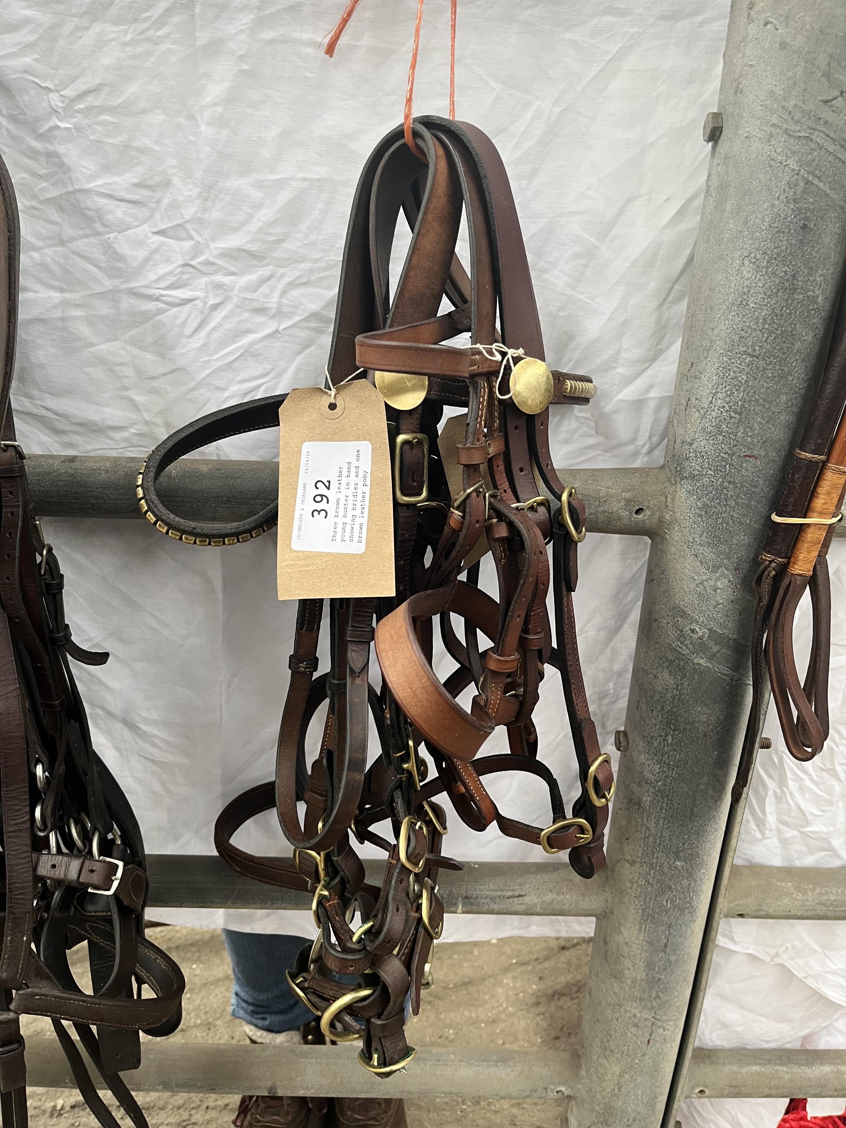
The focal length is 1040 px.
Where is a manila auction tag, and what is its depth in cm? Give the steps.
Location: (335, 495)
Edge pixels: (335, 597), (337, 389)
Size in pixels = sqrt((337 - 335)**2 + (597 - 389)**2) = 208 px
True size ~ 12.9 cm
Depth = focal length * true size / size in pixels = 1040 * 12.9 / 208 = 64.5 cm
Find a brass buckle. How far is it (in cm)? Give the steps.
Location: (396, 467)
Edge pixels: (409, 504), (412, 431)
Size in pixels = sqrt((412 - 409)**2 + (504 - 431)**2) = 73 px
True size ~ 4.6 cm
Depth = focal length * true size / size in pixels = 1040 * 4.6 / 73 = 65.5 cm
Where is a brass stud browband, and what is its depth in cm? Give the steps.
Location: (186, 535)
Edge pixels: (138, 504), (254, 539)
Size in pixels = sqrt((254 - 138)**2 + (539 - 504)**2) = 121 px
True size ~ 7.8 cm
Depth = focal length * true size / size in pixels = 1040 * 7.8 / 121 = 67.0 cm
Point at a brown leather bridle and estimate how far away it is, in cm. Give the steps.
Location: (422, 591)
Edge pixels: (381, 1072), (456, 124)
Size in pixels = sqrt((456 - 381)**2 + (1072 - 124)**2) = 951 px
True size ~ 60.6 cm
Depth = focal length * true size / size in pixels = 1040 * 60.6 / 951 = 66.3 cm
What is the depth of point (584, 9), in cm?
72.0
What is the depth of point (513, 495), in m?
0.650
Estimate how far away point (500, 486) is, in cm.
64.6
